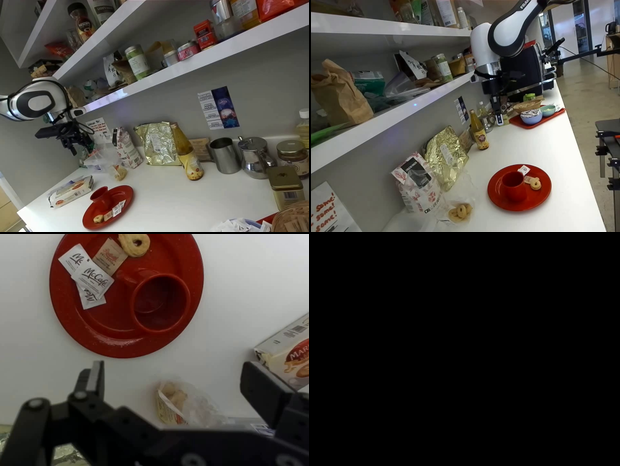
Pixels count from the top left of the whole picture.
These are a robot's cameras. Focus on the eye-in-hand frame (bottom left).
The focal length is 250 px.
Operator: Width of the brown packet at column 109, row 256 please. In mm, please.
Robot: 42 mm wide.
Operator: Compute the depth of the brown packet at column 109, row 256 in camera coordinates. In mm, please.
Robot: About 406 mm from the camera.
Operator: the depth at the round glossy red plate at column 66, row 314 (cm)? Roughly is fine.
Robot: Its depth is about 42 cm.
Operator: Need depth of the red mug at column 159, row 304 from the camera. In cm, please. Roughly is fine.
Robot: I'd estimate 45 cm.
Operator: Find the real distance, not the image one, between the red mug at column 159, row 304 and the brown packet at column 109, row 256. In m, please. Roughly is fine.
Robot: About 0.12 m.
